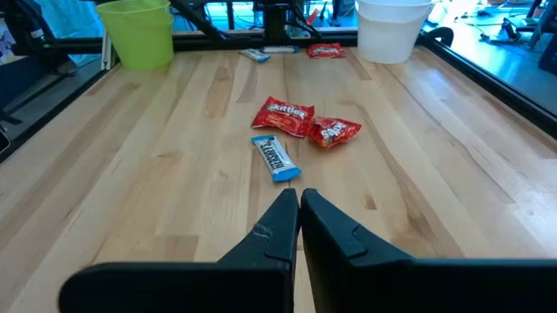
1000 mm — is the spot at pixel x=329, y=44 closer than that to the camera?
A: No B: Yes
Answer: B: Yes
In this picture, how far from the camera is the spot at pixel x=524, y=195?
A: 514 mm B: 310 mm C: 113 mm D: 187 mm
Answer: B: 310 mm
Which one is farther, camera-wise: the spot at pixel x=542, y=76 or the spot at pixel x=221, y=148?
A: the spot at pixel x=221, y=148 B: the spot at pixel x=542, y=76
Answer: B: the spot at pixel x=542, y=76
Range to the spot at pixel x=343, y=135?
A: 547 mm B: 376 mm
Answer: B: 376 mm
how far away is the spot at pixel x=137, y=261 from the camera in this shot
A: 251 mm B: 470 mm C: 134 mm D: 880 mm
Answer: A: 251 mm
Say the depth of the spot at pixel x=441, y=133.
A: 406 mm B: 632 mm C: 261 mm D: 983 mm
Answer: A: 406 mm
